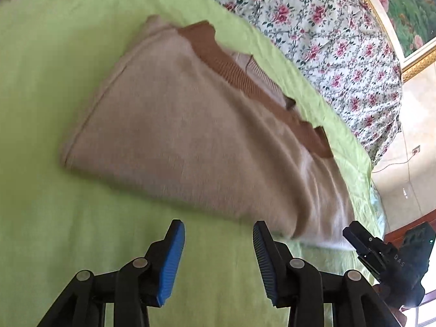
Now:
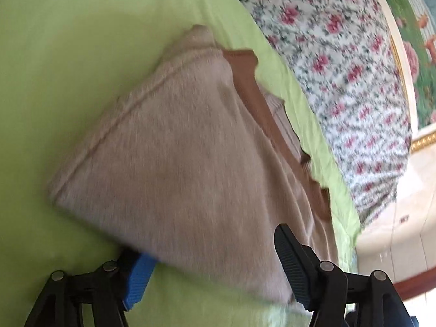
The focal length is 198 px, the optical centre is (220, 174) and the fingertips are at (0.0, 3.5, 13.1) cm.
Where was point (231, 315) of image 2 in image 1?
[234, 245]
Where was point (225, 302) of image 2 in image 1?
[226, 231]
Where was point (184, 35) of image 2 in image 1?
[142, 27]
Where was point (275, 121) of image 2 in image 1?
[248, 74]
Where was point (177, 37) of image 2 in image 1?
[137, 31]
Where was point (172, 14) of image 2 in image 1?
[127, 14]
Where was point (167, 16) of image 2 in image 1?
[123, 17]
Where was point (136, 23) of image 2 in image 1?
[99, 32]
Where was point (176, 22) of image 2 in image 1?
[133, 19]
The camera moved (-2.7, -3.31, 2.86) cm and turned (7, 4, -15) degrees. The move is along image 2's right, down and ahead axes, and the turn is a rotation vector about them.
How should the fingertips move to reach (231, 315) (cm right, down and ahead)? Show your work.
Match in image 1: (234, 245)
Lens distortion: too large to triangulate
Depth by eye ≈ 14.3 cm
Right of the camera ≈ 0.9 cm
Down from the camera ≈ 12.5 cm
Offset = (right, down, depth) - fingertips = (0.9, 12.5, 14.3) - (0.0, 3.5, 13.1) = (0.9, 9.0, 1.2) cm
If I closed now, would that point be between the fingertips? no
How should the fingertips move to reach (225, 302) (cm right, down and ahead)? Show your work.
Match in image 1: (226, 231)
Lens distortion: too large to triangulate
Depth by eye ≈ 14.3 cm
Right of the camera ≈ 0.5 cm
Down from the camera ≈ 10.9 cm
Offset = (right, down, depth) - fingertips = (0.5, 10.9, 14.3) - (0.0, 3.5, 13.1) = (0.5, 7.4, 1.2) cm
If I closed now, would that point be between the fingertips? no
